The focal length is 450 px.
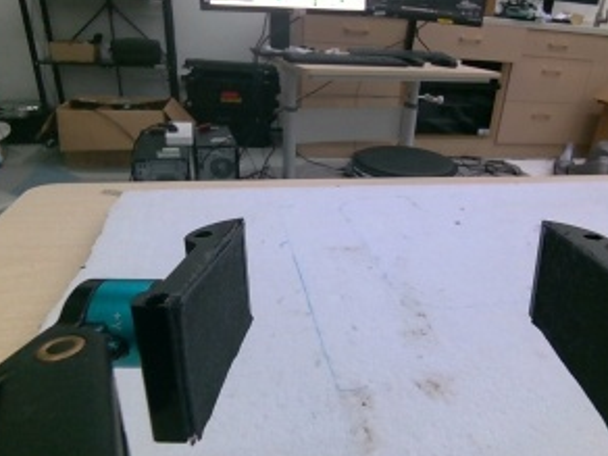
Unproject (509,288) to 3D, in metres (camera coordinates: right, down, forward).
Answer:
(0.132, 0.039, 0.279)

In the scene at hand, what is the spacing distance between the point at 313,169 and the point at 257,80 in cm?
70.1

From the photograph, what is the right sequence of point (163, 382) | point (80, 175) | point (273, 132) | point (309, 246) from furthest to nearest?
1. point (273, 132)
2. point (80, 175)
3. point (309, 246)
4. point (163, 382)

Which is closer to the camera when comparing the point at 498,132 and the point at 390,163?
the point at 390,163

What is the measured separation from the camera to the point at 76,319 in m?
0.08

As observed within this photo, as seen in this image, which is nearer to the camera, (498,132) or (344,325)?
(344,325)

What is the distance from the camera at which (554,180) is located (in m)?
0.48

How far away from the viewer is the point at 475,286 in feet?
0.92

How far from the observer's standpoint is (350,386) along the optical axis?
8.02 inches

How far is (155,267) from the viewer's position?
0.30 metres

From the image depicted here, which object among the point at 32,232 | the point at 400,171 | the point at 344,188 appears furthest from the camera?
the point at 400,171

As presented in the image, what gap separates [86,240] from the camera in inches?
13.94

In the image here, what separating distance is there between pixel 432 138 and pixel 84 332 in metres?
2.92

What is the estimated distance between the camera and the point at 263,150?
9.073 ft

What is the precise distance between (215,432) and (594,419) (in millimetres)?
161

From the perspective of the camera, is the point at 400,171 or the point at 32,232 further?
the point at 400,171

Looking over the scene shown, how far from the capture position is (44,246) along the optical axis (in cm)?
34.4

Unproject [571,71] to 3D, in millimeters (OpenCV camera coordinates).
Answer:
(1717, -1005, 2732)

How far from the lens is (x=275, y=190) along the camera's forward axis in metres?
0.43

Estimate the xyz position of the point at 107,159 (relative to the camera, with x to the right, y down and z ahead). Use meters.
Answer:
(-1.000, -0.354, 2.426)

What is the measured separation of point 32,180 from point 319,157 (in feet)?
4.55

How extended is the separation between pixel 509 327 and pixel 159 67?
2964mm

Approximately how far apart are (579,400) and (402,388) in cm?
8.1
